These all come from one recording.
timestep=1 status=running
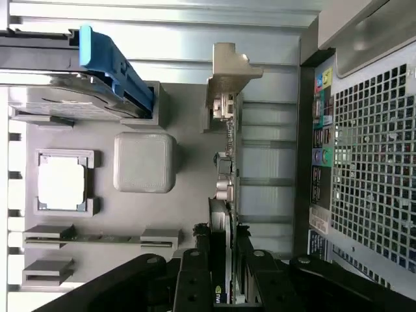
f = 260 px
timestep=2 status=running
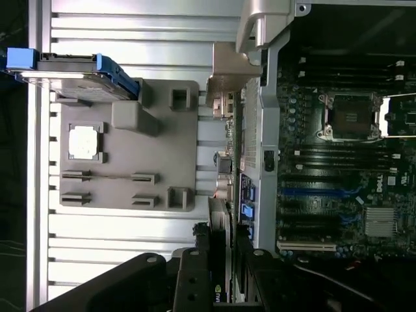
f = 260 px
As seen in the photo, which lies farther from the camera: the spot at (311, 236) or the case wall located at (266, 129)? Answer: the spot at (311, 236)
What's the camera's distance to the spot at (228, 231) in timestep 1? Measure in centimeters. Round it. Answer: 14 centimeters
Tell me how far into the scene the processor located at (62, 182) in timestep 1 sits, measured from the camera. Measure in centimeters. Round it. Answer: 24 centimeters
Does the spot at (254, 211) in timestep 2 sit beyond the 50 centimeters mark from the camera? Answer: nope
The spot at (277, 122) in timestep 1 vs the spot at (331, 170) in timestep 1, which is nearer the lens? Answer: the spot at (331, 170) in timestep 1
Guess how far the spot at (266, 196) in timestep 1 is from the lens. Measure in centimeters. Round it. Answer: 27 centimeters
